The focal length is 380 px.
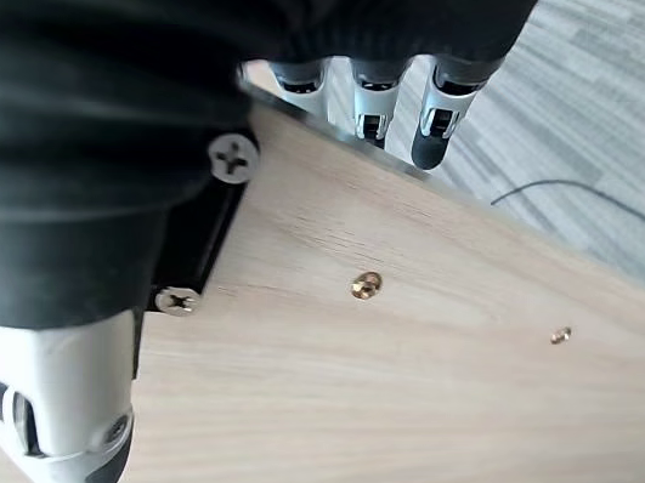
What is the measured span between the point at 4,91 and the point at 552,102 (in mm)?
1112

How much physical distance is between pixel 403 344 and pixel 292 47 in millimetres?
104

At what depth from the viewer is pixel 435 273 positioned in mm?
121

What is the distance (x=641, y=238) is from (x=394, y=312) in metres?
0.822

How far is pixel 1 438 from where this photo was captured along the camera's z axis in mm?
64

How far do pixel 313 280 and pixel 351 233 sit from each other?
0.017 m

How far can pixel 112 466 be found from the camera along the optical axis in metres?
0.077

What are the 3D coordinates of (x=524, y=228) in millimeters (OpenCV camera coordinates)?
(67, -4, 135)

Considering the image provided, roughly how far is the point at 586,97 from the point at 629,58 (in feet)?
0.319

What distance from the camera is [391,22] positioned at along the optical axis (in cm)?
6.7

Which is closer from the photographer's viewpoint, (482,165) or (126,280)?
(126,280)

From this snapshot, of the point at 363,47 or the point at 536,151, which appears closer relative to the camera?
the point at 363,47

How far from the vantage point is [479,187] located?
41.36 inches

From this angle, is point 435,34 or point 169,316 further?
point 169,316

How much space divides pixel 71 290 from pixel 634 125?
1.009m

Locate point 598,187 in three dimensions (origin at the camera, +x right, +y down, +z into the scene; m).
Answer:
(0.551, -0.107, 0.818)

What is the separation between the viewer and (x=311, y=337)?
119 mm

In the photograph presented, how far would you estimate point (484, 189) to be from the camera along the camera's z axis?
103.7cm

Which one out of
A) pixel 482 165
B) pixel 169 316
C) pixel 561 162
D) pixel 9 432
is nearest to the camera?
pixel 9 432

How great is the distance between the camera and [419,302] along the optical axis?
0.127 meters

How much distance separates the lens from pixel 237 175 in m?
0.080

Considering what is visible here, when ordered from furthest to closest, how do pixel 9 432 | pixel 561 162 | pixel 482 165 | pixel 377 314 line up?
pixel 482 165
pixel 561 162
pixel 377 314
pixel 9 432

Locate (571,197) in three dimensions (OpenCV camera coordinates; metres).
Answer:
(0.523, -0.092, 0.856)
